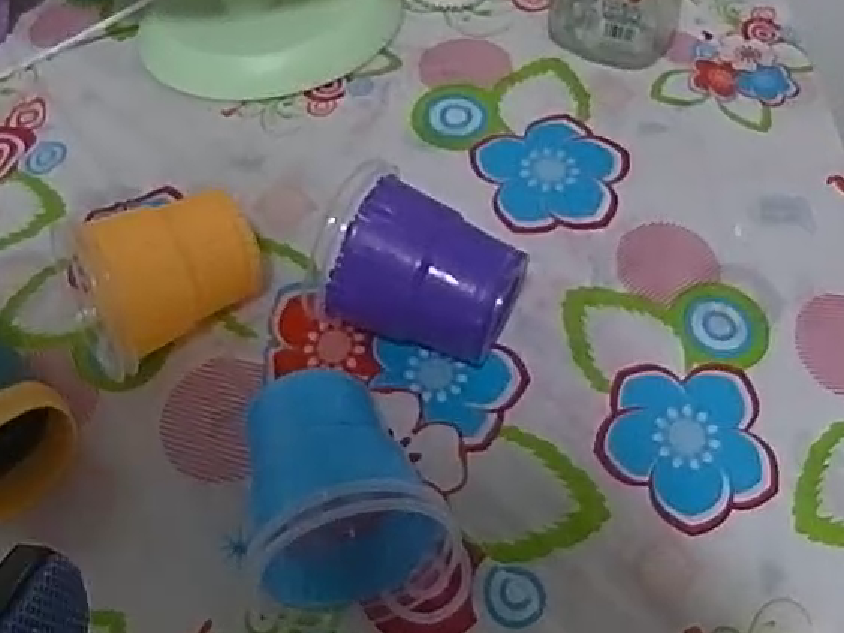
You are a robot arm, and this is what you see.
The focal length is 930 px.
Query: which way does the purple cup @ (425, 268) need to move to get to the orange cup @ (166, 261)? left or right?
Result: Left
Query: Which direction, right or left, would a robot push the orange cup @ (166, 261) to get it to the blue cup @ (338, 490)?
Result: Right
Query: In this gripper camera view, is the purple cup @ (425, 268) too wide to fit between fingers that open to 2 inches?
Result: Yep
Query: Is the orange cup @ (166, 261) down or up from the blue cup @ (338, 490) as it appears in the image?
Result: Up
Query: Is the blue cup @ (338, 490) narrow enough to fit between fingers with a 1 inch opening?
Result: Nope
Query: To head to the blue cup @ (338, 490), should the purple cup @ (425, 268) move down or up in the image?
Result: Down
